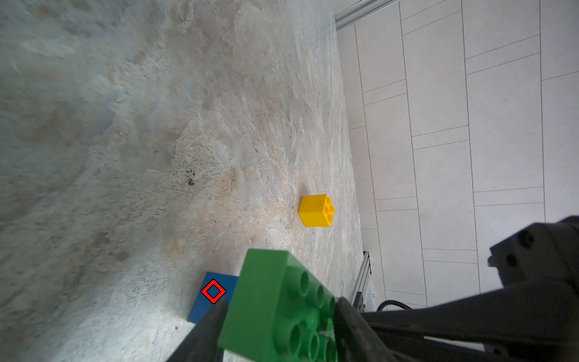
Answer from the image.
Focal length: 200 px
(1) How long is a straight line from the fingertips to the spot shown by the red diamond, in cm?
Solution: 6.2 centimetres
